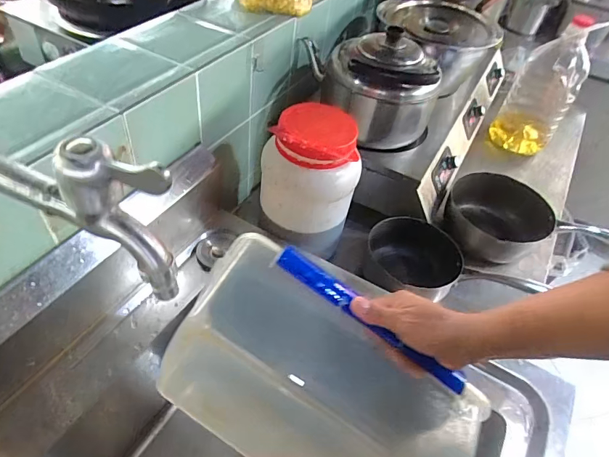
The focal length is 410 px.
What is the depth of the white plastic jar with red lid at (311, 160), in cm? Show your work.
Endpoints: (310, 102), (310, 235)
Real size ~ 23.0 cm
Size in pixels = 235 - 102 = 133 px
Distance from the camera = focal length * real size / size in pixels = 410 * 23.0 / 133 = 70.9 cm
